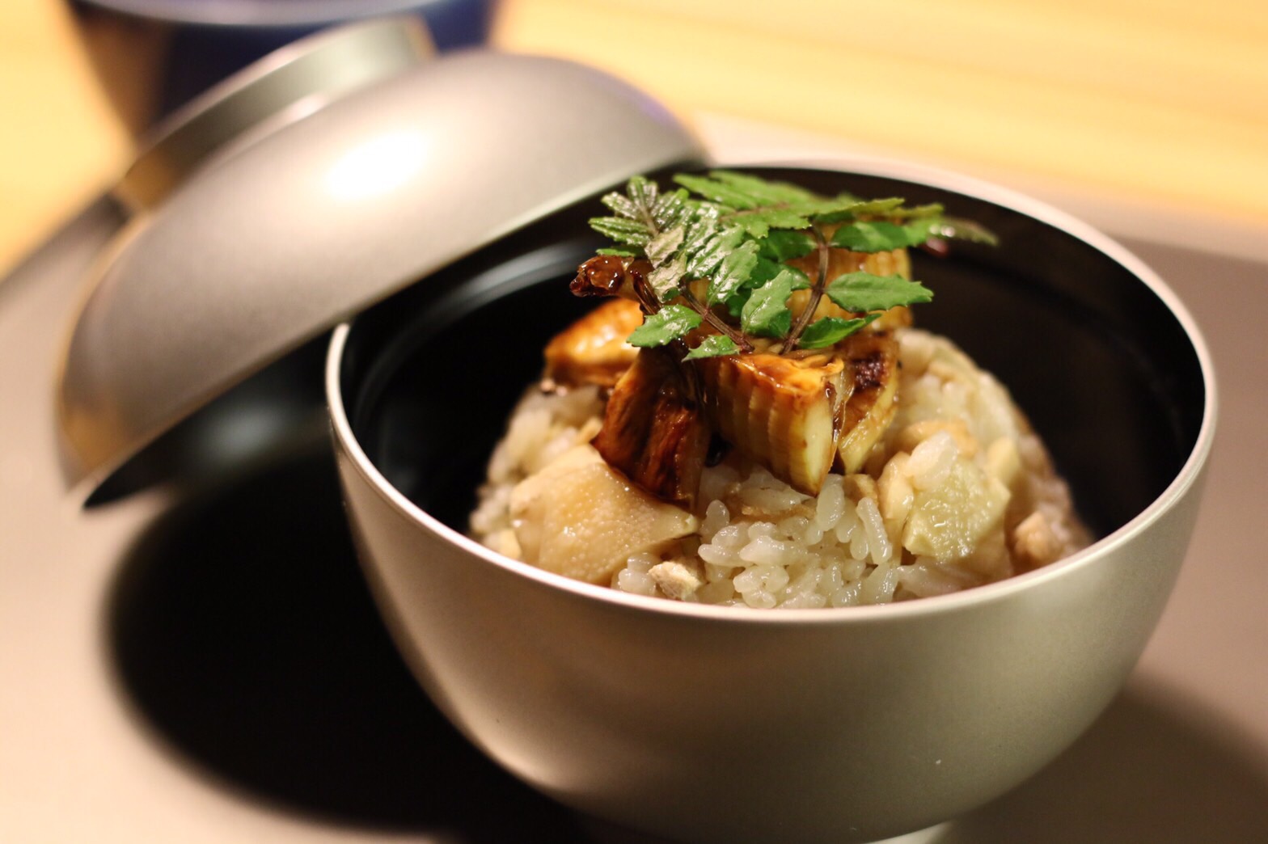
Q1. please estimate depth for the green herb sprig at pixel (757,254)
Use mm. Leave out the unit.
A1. 257

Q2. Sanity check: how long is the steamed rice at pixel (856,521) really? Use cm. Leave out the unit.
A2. 8.3

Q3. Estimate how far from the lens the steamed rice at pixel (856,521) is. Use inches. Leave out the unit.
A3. 10.0

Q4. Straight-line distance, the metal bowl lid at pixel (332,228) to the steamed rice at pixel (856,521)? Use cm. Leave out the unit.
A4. 9.1

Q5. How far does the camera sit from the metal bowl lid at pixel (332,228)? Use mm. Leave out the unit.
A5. 280

